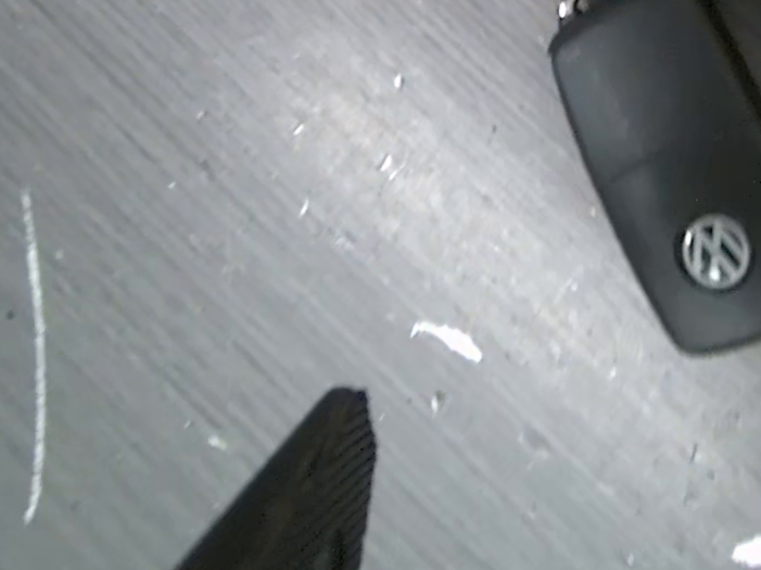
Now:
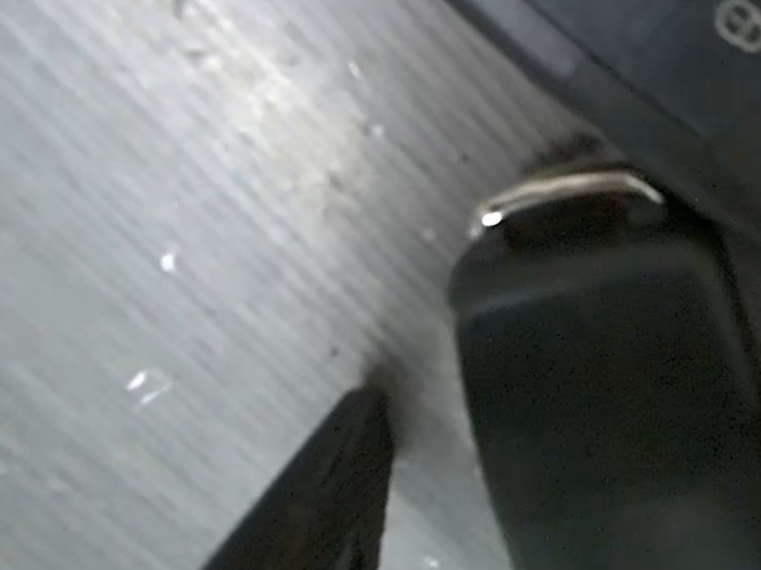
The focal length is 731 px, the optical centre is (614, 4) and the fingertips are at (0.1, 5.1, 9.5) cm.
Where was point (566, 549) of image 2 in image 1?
[639, 202]
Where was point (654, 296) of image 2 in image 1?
[660, 20]
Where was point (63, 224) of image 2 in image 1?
[342, 66]
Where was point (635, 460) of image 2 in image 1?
[673, 135]
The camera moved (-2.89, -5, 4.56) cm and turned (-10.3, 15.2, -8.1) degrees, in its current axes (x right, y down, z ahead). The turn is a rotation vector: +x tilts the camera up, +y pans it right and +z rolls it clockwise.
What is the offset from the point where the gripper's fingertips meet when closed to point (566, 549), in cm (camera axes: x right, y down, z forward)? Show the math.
Same point in image 1: (639, 202)
Lens distortion: small
Corrected for the turn = (639, 202) rotated by (10.3, -15.2, 8.1) degrees = (425, 57)
Shift in y = 57 − 549 = -492 px
Pixels from centre = 57 − 4 = 53 px
Depth = (focal length × move down − pixels from centre × move ahead) / shift = (731 × (-5) − 53 × 4.56) / (-492) = (-3655 − 241.68) / (-492) = -3896.68 / (-492) = 7.9 cm
Right of the camera ≈ -0.5 cm
Down from the camera ≈ 5.5 cm
From the fingertips = (right, down, depth) − fingertips = (-0.5, 5.5, 7.9) − (0.1, 5.1, 9.5) = (-0.6, 0.4, -1.6) cm
Would the fingertips close on that exact spot? yes
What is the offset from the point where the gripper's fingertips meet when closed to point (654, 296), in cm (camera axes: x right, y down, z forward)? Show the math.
Same point in image 1: (660, 20)
Lens distortion: small
Corrected for the turn = (660, 20) rotated by (10.3, -15.2, 8.1) degrees = (470, -121)
Shift in y = -121 − 296 = -417 px
Pixels from centre = -121 − 4 = -125 px
Depth = (focal length × move down − pixels from centre × move ahead) / shift = (731 × (-5) − (-125) × 4.56) / (-417) = (-3655 − (-570)) / (-417) = -3085 / (-417) = 7.4 cm
Right of the camera ≈ 0.4 cm
Down from the camera ≈ 2.8 cm
From the fingertips = (right, down, depth) − fingertips = (0.4, 2.8, 7.4) − (0.1, 5.1, 9.5) = (0.3, -2.3, -2.1) cm
Would the fingertips close on that exact spot? no
